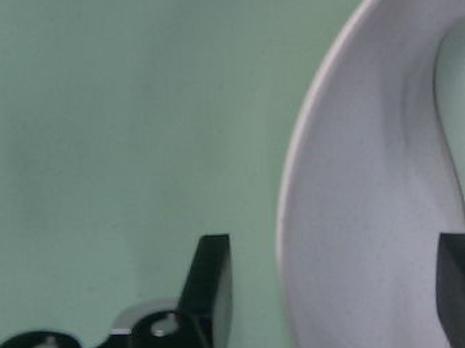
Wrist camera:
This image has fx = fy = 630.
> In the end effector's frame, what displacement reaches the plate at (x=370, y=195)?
Estimate: 13 mm to the right, 6 mm up and 44 mm forward.
